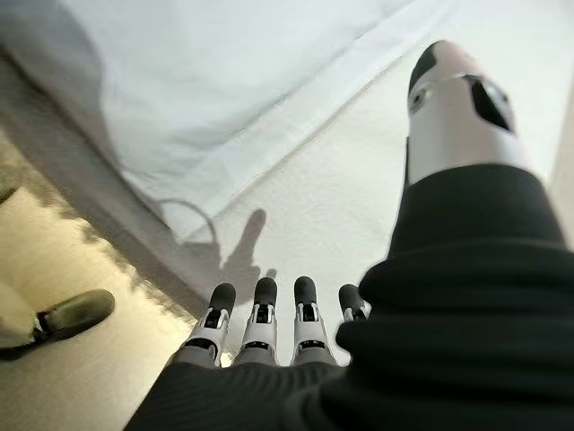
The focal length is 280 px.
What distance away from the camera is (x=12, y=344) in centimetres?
48.2

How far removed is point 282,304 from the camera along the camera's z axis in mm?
379

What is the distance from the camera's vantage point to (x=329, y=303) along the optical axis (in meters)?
0.375

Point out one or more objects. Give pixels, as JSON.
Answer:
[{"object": "white sheet", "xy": [341, 197]}]

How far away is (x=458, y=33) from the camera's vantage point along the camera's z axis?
43.7 centimetres
